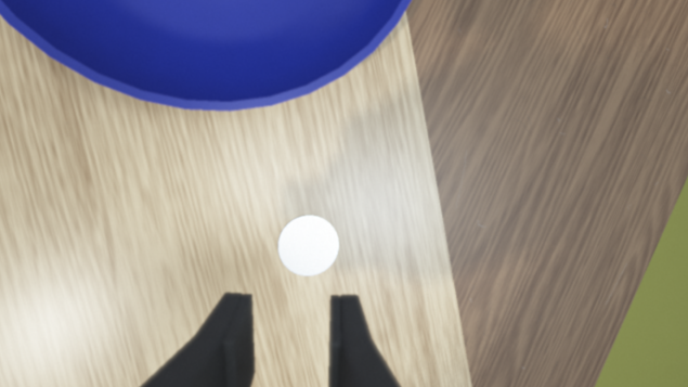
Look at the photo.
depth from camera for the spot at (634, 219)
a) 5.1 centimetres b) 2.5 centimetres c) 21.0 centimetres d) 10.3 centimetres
c)

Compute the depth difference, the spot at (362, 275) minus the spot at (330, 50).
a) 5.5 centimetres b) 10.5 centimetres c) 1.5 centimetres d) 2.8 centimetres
d)

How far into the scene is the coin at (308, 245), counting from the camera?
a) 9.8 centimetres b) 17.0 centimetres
b)

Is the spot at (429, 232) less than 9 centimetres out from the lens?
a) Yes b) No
b)

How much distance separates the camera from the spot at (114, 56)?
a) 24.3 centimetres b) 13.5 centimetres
b)

